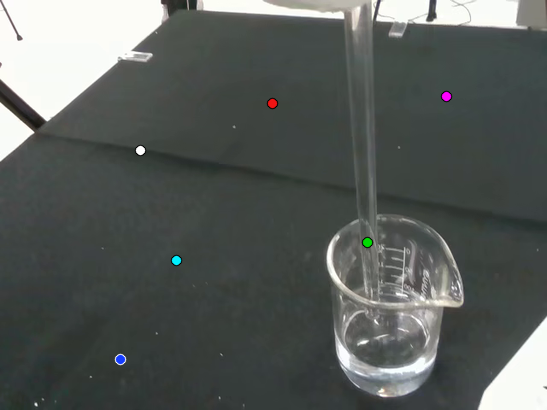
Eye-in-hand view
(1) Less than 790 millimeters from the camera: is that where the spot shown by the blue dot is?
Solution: yes
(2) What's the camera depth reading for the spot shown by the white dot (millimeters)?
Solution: Roughly 553 millimeters.
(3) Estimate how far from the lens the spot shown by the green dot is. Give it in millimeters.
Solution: Close to 320 millimeters.
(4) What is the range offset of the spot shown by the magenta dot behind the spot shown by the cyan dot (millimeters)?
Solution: Approximately 134 millimeters.
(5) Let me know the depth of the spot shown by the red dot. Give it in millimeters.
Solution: About 594 millimeters from the camera.
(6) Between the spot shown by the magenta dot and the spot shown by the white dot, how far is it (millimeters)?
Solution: About 333 millimeters, straight-line.
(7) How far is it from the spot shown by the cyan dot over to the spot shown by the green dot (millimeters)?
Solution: Roughly 181 millimeters.
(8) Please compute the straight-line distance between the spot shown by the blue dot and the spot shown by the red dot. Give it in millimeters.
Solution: roughly 333 millimeters
